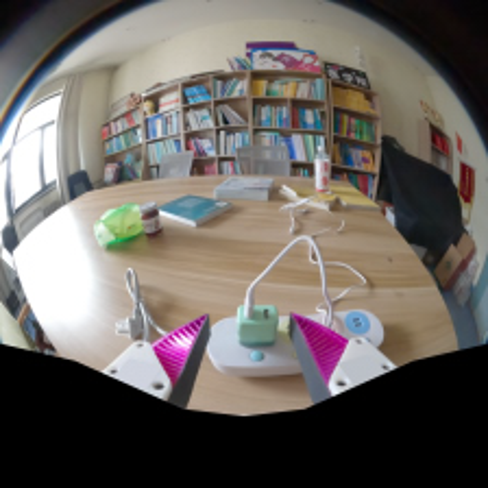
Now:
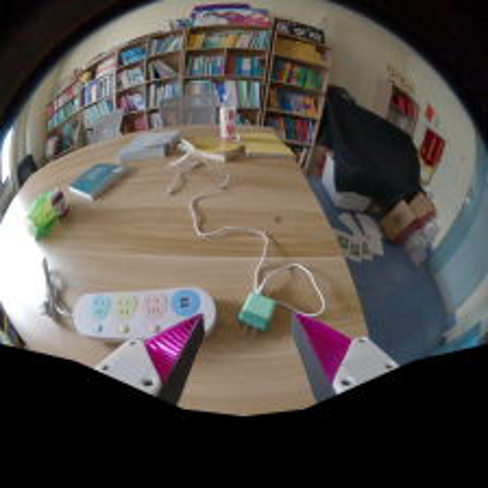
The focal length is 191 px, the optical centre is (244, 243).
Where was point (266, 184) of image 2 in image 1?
[370, 231]
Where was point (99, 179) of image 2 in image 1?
[199, 209]
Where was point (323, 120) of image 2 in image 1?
[381, 174]
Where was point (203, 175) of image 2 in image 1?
[315, 220]
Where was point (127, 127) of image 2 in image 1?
[196, 172]
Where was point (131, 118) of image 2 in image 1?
[201, 163]
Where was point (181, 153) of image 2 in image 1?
[284, 199]
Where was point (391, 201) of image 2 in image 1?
[442, 247]
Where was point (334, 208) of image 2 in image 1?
hidden
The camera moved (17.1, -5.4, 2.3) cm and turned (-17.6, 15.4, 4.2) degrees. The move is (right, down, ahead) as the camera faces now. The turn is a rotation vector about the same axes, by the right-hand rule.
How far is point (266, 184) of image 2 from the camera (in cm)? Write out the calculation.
Match in image 1: (370, 231)
Lens distortion: too large to triangulate
Depth by eye: about 50.8 cm
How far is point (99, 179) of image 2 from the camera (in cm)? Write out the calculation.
Match in image 1: (199, 209)
Lens distortion: too large to triangulate
Depth by eye: about 46.3 cm
